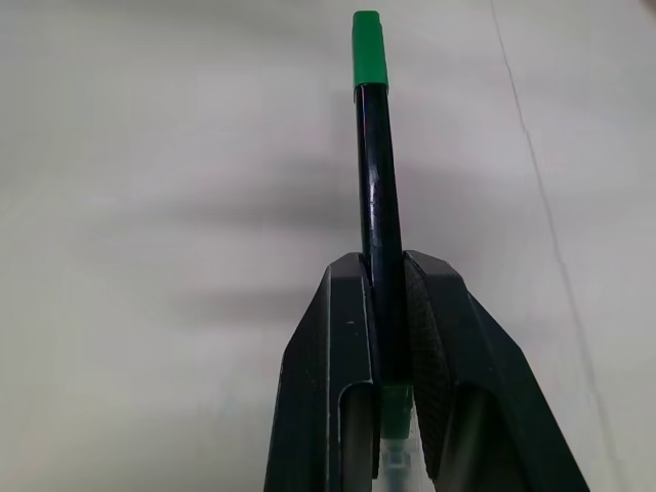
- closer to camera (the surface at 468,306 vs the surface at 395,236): The surface at 468,306.
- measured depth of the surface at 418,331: 0.08 m.
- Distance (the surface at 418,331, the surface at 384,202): 0.03 m.
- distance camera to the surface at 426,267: 0.08 m.
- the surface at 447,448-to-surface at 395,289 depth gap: 0.02 m.
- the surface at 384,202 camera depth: 0.10 m.
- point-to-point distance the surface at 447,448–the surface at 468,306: 0.02 m.
